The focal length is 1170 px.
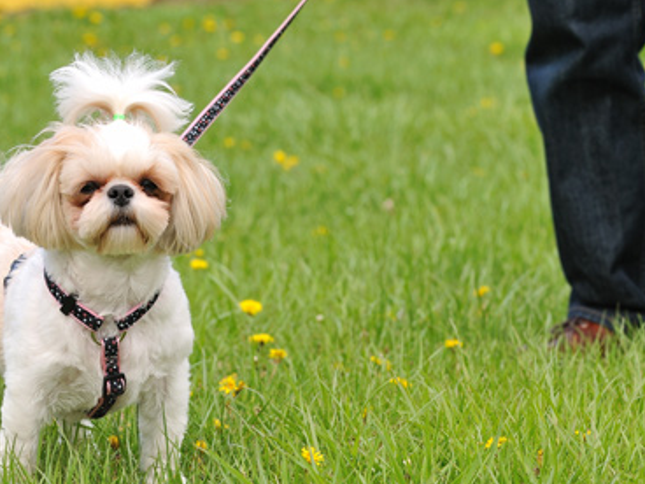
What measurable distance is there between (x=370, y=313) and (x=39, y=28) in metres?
6.11

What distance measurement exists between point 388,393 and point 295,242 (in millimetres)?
1586

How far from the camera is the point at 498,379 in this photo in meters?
2.83

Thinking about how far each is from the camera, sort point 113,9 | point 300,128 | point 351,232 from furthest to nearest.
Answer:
point 113,9 > point 300,128 > point 351,232

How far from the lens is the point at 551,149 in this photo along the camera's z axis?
336 centimetres

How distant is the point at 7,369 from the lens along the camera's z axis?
2.39 m

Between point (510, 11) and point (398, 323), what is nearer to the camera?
point (398, 323)

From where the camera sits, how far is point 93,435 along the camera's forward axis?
2.66 metres

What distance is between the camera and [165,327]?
2.42 meters

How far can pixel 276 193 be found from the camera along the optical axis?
4.96m

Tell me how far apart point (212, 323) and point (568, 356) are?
0.99m

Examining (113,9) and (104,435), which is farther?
(113,9)

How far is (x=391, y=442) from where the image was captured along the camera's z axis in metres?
2.29

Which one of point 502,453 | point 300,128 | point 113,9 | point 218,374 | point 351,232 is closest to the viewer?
point 502,453

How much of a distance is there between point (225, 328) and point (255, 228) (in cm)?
119

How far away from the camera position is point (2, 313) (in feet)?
8.35

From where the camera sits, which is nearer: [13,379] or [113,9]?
[13,379]

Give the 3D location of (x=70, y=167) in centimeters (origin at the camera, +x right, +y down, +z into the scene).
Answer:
(-47, -14, 218)

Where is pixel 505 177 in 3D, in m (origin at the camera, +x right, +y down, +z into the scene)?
(0.82, -0.29, 5.24)

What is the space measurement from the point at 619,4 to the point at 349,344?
3.87 ft

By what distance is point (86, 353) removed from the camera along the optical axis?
237 cm

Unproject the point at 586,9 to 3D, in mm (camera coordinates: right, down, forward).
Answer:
(710, -625, 3146)

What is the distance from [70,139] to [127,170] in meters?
0.13
